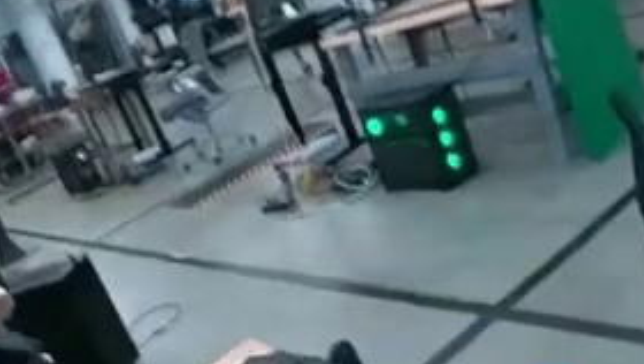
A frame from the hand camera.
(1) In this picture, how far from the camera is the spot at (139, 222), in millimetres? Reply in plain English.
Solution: The range from the camera to the spot at (139, 222) is 5019 mm.
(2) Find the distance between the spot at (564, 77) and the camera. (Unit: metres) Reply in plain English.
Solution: The spot at (564, 77) lies at roughly 3.497 m from the camera.
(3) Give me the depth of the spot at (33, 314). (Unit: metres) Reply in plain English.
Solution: From where the picture was taken, the spot at (33, 314) is about 2.839 m away.
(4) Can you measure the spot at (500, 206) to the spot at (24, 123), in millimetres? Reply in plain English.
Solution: As the crow flies, the spot at (500, 206) to the spot at (24, 123) is 3543 mm.
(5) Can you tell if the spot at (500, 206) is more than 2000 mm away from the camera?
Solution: Yes
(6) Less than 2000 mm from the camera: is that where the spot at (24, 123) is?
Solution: No
